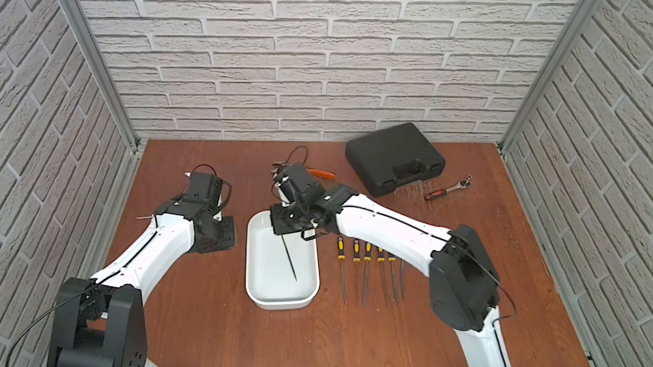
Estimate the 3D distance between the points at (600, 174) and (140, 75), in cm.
117.0
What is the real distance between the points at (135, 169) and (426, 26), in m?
0.902
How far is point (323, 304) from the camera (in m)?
0.905
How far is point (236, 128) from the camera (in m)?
1.233
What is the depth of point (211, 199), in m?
0.740
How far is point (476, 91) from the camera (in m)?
1.126
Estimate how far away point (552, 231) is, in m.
1.046
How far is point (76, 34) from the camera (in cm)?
95.3
